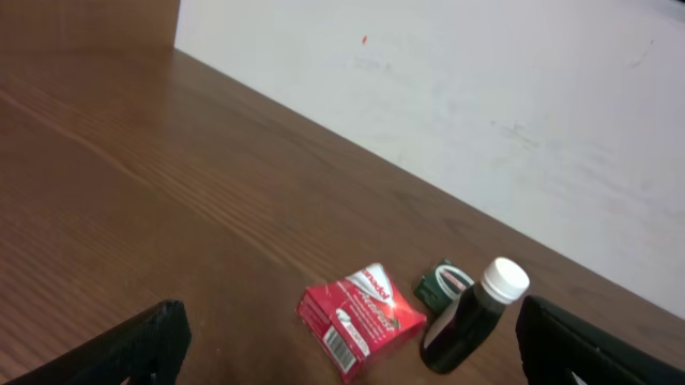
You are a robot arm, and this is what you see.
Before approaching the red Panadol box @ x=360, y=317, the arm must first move 12 mm to the right and 132 mm down.
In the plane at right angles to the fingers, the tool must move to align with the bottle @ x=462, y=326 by 94 mm to the right and 144 mm down.
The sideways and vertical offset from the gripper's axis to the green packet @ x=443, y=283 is 102 mm to the right and 170 mm down.
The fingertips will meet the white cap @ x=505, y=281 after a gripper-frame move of 120 mm to the right, 99 mm down and 131 mm forward.
